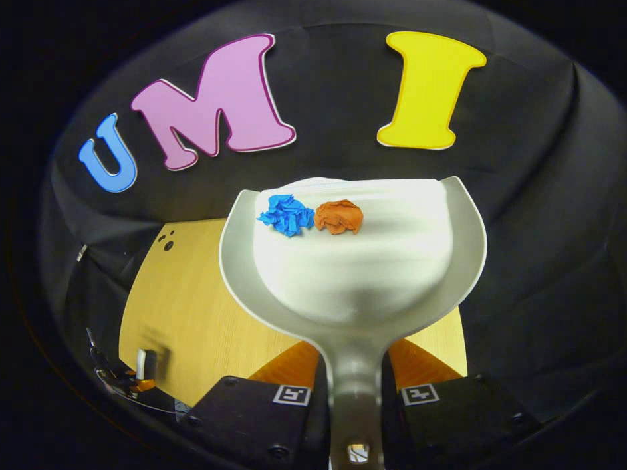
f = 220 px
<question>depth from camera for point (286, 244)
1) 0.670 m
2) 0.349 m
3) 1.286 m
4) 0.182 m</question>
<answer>4)</answer>
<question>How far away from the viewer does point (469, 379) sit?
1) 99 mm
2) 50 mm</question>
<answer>2)</answer>
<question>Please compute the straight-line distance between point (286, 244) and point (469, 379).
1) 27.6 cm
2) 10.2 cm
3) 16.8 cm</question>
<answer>3)</answer>
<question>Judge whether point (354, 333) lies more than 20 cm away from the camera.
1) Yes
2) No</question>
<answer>2)</answer>
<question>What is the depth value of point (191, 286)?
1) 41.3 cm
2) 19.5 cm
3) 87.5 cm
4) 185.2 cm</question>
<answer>1)</answer>
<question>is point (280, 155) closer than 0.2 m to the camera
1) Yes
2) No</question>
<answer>2)</answer>
